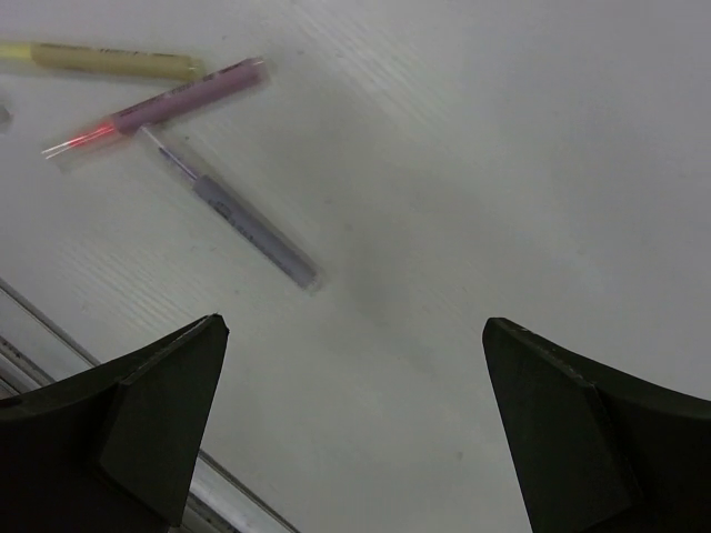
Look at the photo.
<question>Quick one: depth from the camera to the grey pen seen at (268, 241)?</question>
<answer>22.8 cm.</answer>
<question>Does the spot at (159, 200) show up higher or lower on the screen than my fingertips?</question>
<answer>Higher.</answer>
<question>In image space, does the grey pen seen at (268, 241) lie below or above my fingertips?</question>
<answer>Above.</answer>
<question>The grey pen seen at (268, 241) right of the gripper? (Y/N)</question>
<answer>N.</answer>
